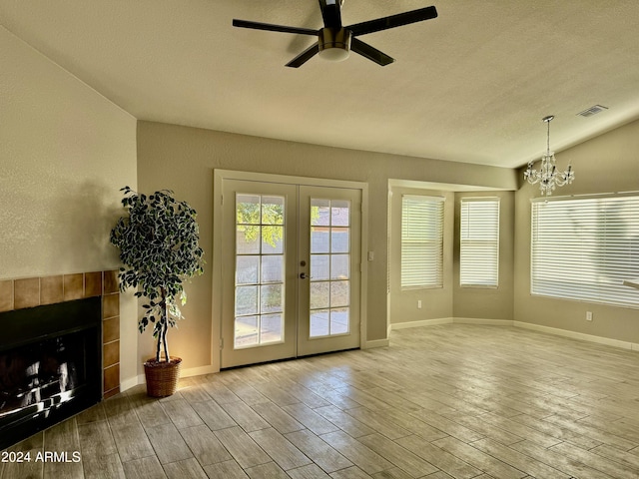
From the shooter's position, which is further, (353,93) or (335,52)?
(353,93)

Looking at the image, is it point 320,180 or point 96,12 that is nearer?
point 96,12

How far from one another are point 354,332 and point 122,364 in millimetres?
2633

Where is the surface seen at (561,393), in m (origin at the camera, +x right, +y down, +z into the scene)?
(2.19, 1.40, 3.89)

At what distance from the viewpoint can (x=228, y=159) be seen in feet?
14.4

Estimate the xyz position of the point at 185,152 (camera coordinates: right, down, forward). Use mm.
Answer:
(-1310, -852, 4188)

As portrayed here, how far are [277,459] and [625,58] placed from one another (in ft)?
14.1

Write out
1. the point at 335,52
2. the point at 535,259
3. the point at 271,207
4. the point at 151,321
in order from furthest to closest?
1. the point at 535,259
2. the point at 271,207
3. the point at 151,321
4. the point at 335,52

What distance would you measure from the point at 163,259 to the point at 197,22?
1.81 metres

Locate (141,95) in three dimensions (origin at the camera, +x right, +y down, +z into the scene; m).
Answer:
(-1.48, -1.20, 3.56)

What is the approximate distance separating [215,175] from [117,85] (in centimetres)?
121

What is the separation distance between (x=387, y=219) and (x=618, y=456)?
3432 mm

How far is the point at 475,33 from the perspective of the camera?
3139mm

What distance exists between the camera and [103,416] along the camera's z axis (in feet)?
10.7

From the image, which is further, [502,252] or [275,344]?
[502,252]

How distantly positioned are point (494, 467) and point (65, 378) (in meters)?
3.09

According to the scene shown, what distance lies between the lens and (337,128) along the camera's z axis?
15.1 ft

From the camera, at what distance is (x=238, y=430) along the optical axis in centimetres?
306

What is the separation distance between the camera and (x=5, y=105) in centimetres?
268

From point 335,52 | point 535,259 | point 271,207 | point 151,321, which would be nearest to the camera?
point 335,52

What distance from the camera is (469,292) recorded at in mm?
7016

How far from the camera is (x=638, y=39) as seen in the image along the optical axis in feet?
11.3

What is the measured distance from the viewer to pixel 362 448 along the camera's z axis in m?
2.81
